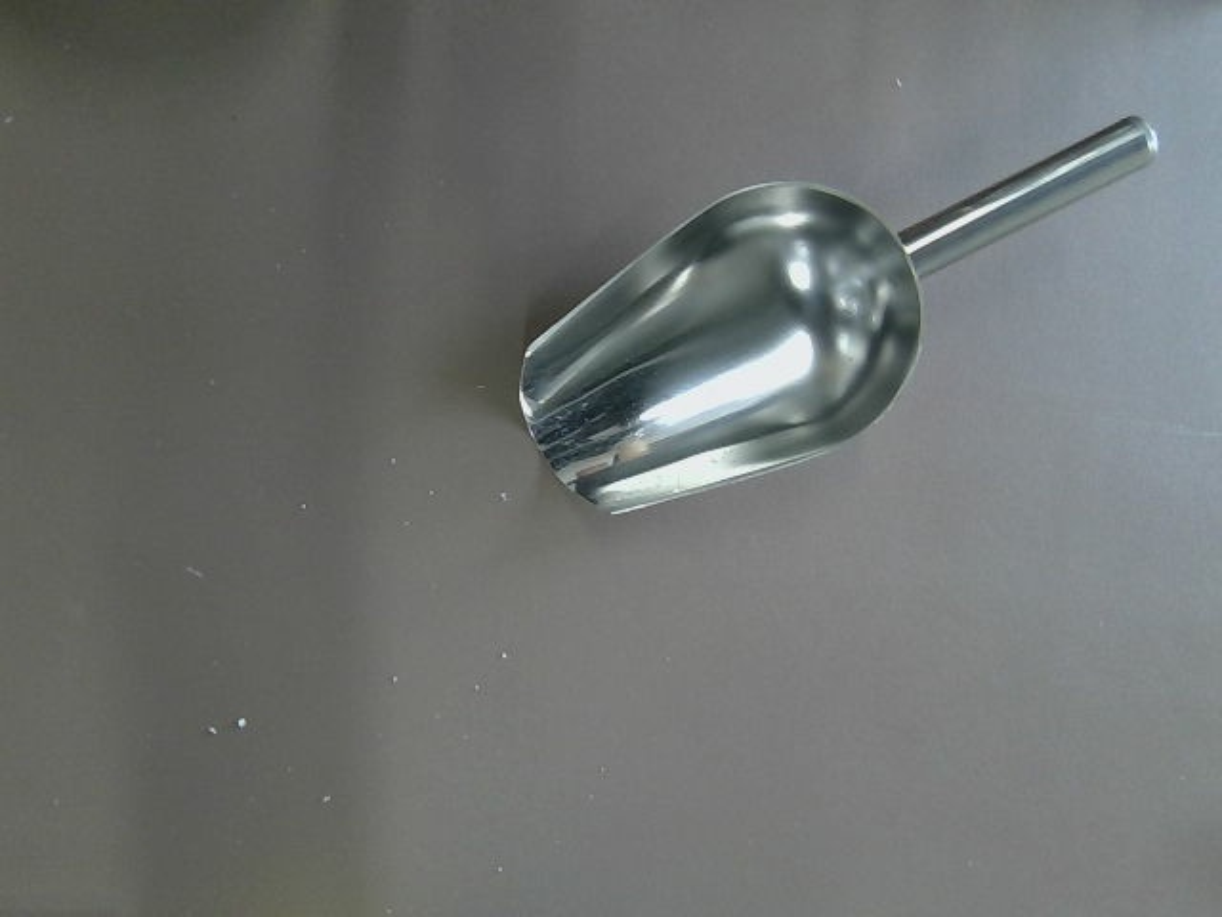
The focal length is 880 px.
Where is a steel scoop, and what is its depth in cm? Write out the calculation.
Pixel: (728, 354)
Endpoints: (772, 183), (906, 379)
Span in pixels = √((906 - 772)² + (379 - 183)²) = 237 px
True span ≈ 8.3 cm
Distance from the camera = focal length · true span / span in pixels = 880 · 8.3 / 237 = 30.8 cm
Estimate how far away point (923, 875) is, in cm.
36.7
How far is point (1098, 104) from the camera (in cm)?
35.3
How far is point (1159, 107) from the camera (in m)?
0.356
